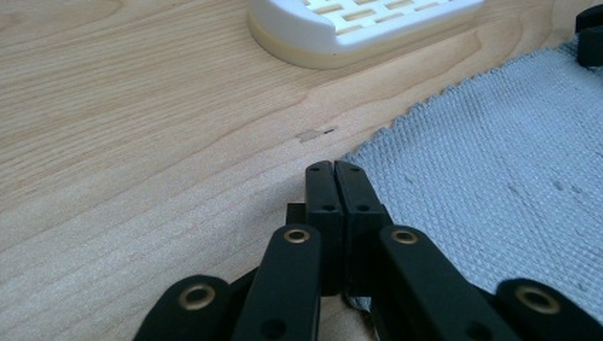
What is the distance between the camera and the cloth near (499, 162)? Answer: 14.1 cm.
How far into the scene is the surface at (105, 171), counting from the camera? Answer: 10.6 cm.
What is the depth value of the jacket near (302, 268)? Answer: Not in view.
